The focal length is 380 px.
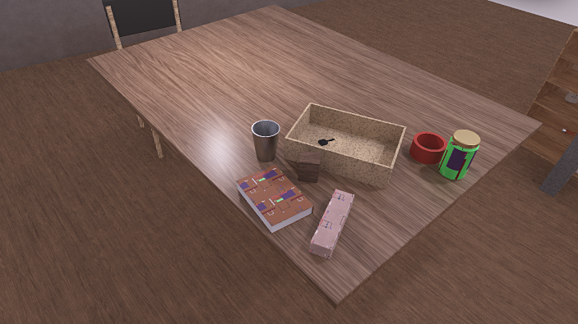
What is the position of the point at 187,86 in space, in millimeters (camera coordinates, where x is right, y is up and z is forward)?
(-373, 277, 1384)

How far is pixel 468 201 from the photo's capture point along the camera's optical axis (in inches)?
86.83

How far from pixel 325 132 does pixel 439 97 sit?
48.6cm

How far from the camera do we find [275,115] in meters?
1.265

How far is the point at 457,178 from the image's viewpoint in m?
1.048

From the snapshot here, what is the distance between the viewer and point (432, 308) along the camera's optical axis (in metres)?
1.694

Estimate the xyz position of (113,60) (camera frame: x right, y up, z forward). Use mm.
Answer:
(-709, 411, 1517)

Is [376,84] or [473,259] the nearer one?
[376,84]

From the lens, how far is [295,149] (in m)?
1.063

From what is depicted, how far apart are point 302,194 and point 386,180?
0.230m

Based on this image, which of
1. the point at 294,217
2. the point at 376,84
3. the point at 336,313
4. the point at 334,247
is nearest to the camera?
the point at 334,247

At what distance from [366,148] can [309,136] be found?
17.7 centimetres

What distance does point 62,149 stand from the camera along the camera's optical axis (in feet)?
7.937

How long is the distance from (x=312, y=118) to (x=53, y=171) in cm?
185.1

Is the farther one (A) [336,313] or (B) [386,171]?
(A) [336,313]

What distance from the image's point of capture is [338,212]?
90.3 cm

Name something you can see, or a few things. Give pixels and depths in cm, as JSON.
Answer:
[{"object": "cup", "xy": [265, 143], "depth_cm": 102.7}, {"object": "book", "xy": [274, 198], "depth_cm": 93.9}, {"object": "box", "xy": [331, 224], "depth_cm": 87.5}]

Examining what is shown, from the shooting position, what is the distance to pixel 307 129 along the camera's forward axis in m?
1.207
